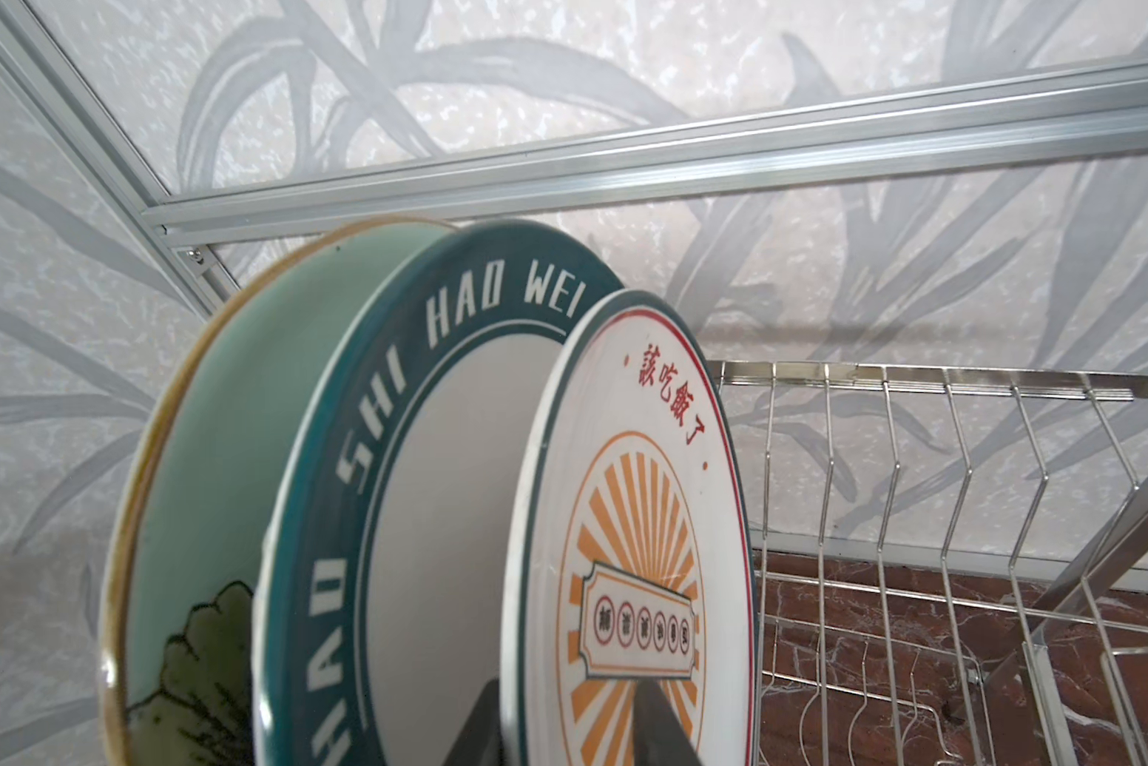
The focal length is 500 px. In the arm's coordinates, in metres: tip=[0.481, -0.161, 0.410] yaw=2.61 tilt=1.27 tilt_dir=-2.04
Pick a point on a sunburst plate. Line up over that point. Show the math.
Sunburst plate: at (635, 522)
Going straight down, the gripper lands at: (570, 714)
Gap right in the picture ≈ 0.015 m
Gap up in the picture ≈ 0.049 m
Picture right, in the arm's axes = (cos(yaw), sin(yaw)) = (cos(2.61), sin(2.61)) = (-0.862, 0.507)
Picture up, in the arm's axes = (-sin(yaw), cos(yaw)) = (-0.507, -0.862)
Move = gap right × picture right + gap up × picture up = 0.015 × (-0.862, 0.507) + 0.049 × (-0.507, -0.862) = (-0.038, -0.035) m
New position = tip + move = (0.481, -0.161) + (-0.038, -0.035) = (0.443, -0.196) m
Distance to move = √((-0.038)² + (-0.035)²) = 0.052 m
Lined up to begin with (within 0.02 m)? 0.052 ≥ 0.02, so no
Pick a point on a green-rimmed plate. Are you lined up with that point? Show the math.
Green-rimmed plate: at (328, 537)
Going straight down, the gripper lands at: (570, 714)
Gap right in the picture ≈ -0.038 m
Gap up in the picture ≈ 0.019 m
Picture right, in the arm's axes = (cos(yaw), sin(yaw)) = (cos(2.61), sin(2.61)) = (-0.862, 0.507)
Picture up, in the arm's axes = (-sin(yaw), cos(yaw)) = (-0.507, -0.862)
Move = gap right × picture right + gap up × picture up = -0.038 × (-0.862, 0.507) + 0.019 × (-0.507, -0.862) = (0.023, -0.036) m
New position = tip + move = (0.481, -0.161) + (0.023, -0.036) = (0.504, -0.197) m
Distance to move = √(0.023² + (-0.036)²) = 0.043 m
Lined up (within 0.02 m)? 0.043 ≥ 0.02, so no
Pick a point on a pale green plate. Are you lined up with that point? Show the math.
Pale green plate: at (214, 459)
Going straight down, the gripper lands at: (570, 714)
Gap right in the picture ≈ -0.068 m
Gap up in the picture ≈ 0.037 m
Picture right, in the arm's axes = (cos(yaw), sin(yaw)) = (cos(2.61), sin(2.61)) = (-0.862, 0.507)
Picture up, in the arm's axes = (-sin(yaw), cos(yaw)) = (-0.507, -0.862)
Move = gap right × picture right + gap up × picture up = -0.068 × (-0.862, 0.507) + 0.037 × (-0.507, -0.862) = (0.040, -0.066) m
New position = tip + move = (0.481, -0.161) + (0.040, -0.066) = (0.521, -0.227) m
Distance to move = √(0.040² + (-0.066)²) = 0.077 m
Lined up (within 0.02 m)? 0.077 ≥ 0.02, so no
